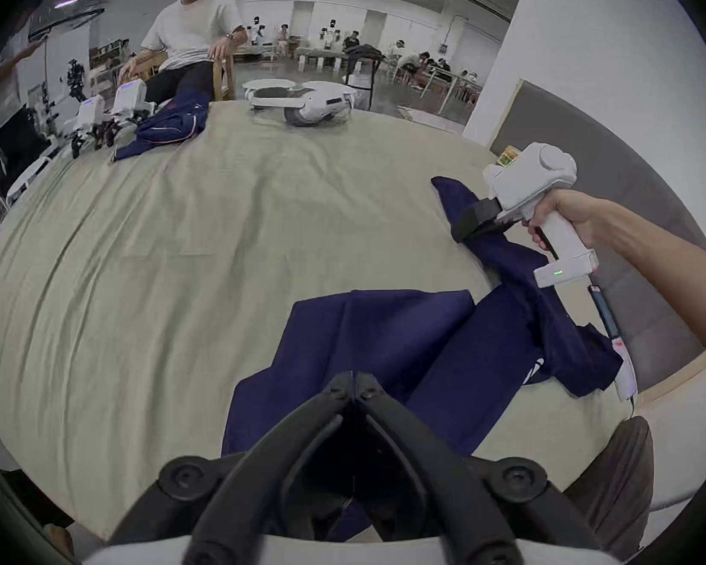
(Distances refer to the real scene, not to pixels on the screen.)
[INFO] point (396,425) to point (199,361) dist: 21.7 centimeters
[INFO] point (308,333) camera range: 21.1 centimeters
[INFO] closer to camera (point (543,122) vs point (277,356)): point (277,356)
